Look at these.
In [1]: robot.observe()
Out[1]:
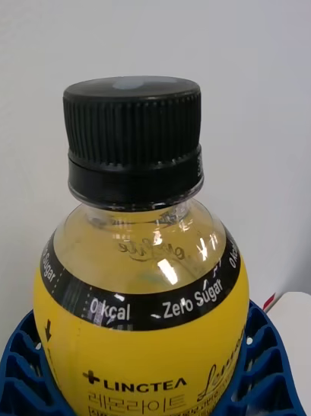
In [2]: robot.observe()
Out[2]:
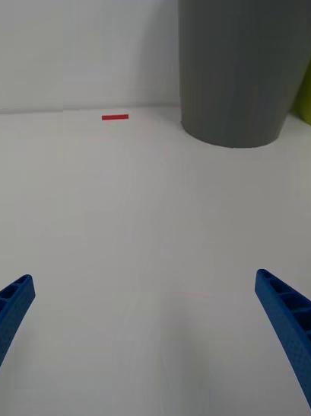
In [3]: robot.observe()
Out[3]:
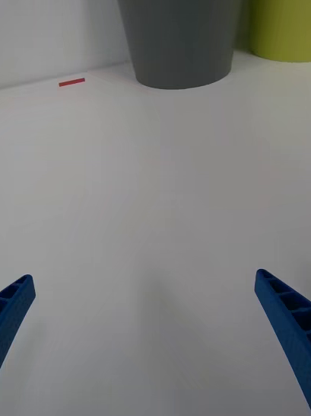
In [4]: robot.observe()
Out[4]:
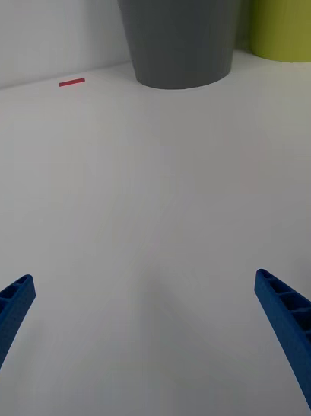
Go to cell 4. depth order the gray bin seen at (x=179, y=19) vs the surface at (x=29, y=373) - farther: gray bin seen at (x=179, y=19)
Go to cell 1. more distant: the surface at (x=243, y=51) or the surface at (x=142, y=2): surface at (x=243, y=51)
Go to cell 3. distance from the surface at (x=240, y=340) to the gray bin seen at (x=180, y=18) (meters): 0.37
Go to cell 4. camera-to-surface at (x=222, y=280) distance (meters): 0.19
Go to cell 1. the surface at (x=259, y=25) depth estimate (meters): 0.28
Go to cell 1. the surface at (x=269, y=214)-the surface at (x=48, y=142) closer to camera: surface at (x=48, y=142)
